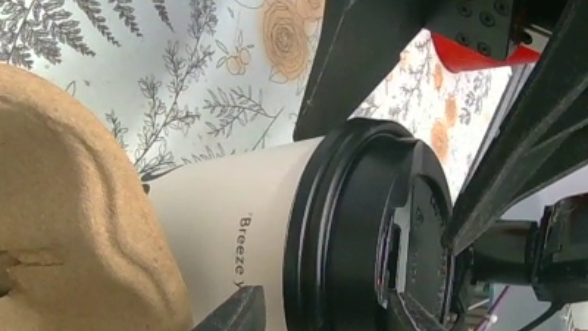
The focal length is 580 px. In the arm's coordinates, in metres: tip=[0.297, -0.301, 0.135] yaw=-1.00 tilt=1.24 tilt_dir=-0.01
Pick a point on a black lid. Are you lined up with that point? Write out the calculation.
Black lid: at (372, 208)
Where the gripper would land if lowered vertically: (324, 301)
Gap right in the image ~ 0.008 m
Gap up in the image ~ 0.024 m
Image right, in the arm's axes = (cos(yaw), sin(yaw)) = (cos(-1.00), sin(-1.00)) = (0.540, -0.841)
Image up, in the arm's axes = (-sin(yaw), cos(yaw)) = (0.841, 0.540)
Move = gap right * image right + gap up * image up = 0.008 * (0.540, -0.841) + 0.024 * (0.841, 0.540) = (0.025, 0.006) m
New position = tip + move = (0.297, -0.301) + (0.025, 0.006) = (0.322, -0.295) m
Distance to move = sqrt(0.025**2 + 0.006**2) = 0.026 m
Lined up (within 0.02 m)? 0.026 >= 0.02, so no
